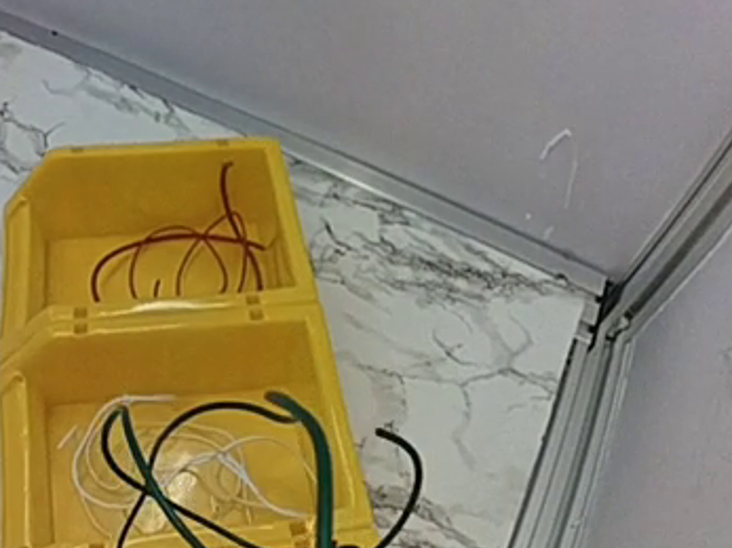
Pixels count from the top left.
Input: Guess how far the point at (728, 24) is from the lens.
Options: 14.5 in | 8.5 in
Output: 14.5 in
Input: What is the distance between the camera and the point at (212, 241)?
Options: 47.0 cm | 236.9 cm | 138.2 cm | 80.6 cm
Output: 47.0 cm
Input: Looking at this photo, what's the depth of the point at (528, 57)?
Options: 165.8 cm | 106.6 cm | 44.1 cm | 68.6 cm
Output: 44.1 cm
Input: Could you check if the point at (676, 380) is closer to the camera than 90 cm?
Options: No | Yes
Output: Yes
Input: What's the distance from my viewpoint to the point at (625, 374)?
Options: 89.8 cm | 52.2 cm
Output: 52.2 cm
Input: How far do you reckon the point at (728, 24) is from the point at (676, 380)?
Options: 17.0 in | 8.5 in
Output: 8.5 in
